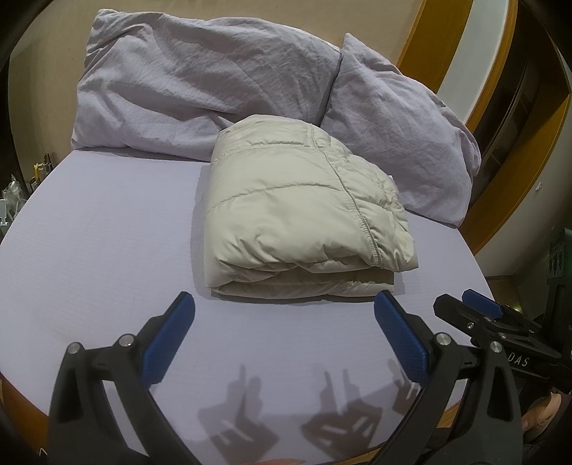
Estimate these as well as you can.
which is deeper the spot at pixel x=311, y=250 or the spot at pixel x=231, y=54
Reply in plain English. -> The spot at pixel x=231, y=54 is the farther one.
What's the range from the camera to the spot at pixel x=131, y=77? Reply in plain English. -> That's 27.7 centimeters.
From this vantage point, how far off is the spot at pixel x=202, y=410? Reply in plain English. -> Maybe 15.2 centimeters.
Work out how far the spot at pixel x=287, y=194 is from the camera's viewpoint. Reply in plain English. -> I'd estimate 23.6 centimeters.
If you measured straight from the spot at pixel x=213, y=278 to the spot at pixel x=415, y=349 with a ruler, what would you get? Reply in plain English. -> Roughly 20.0 centimeters in a straight line.
